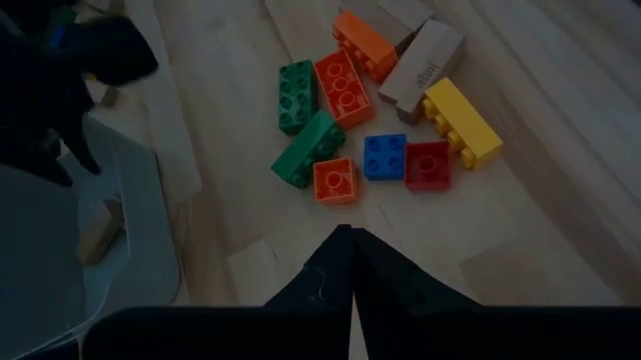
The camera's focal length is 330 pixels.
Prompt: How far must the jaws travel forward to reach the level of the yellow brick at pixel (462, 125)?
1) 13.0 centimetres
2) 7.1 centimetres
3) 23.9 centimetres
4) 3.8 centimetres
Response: 1

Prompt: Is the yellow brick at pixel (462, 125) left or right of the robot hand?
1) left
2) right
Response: 2

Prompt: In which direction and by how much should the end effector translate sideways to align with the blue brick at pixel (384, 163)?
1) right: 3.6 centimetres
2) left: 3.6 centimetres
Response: 1

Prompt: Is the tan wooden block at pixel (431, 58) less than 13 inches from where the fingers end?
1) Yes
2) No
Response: 1

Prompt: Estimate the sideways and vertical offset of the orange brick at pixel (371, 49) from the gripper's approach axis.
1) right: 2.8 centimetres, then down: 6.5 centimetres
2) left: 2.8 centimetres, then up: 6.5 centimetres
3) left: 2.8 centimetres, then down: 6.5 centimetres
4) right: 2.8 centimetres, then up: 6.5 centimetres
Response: 4

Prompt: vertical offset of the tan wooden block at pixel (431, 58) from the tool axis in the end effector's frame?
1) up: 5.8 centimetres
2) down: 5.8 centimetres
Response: 1

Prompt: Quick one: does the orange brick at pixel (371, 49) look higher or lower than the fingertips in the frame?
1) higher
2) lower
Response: 1

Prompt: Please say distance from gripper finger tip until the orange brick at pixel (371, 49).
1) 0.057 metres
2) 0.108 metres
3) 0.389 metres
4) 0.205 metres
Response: 4

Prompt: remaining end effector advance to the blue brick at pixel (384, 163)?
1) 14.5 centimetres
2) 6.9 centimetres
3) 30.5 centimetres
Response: 1

